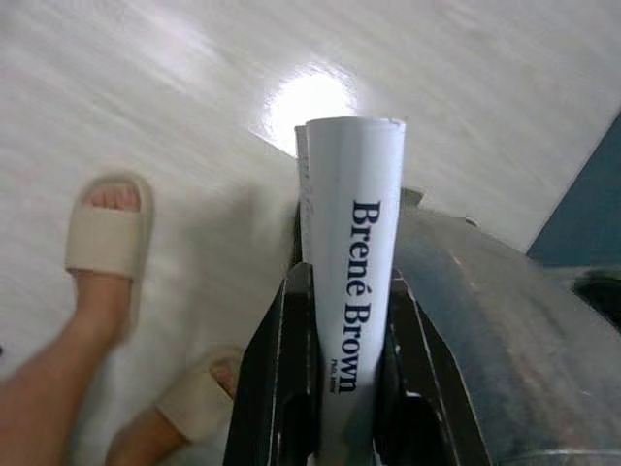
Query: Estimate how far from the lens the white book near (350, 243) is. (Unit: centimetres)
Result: It's 6.6 centimetres away.
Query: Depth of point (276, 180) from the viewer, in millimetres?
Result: Somewhere near 568 millimetres.
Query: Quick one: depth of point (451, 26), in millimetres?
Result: Estimated at 573 millimetres.
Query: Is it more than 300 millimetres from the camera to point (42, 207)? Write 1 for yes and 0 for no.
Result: 1
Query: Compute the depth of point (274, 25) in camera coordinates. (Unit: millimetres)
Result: Looks like 553 millimetres.
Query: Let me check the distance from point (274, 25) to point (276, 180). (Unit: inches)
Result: Close to 8.5 inches.
